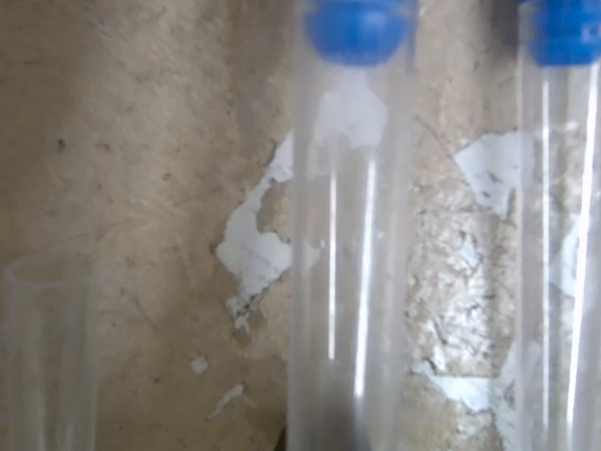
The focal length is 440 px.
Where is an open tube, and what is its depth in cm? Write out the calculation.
Pixel: (49, 415)
Endpoints: (8, 430), (95, 428)
Size in pixels = √((95 - 8)² + (430 - 428)²) = 87 px
Real size ≈ 1.9 cm
Depth = focal length × real size / size in pixels = 440 × 1.9 / 87 = 9.6 cm
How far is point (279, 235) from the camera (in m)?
0.09
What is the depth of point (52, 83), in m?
0.08
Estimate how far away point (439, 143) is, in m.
0.09
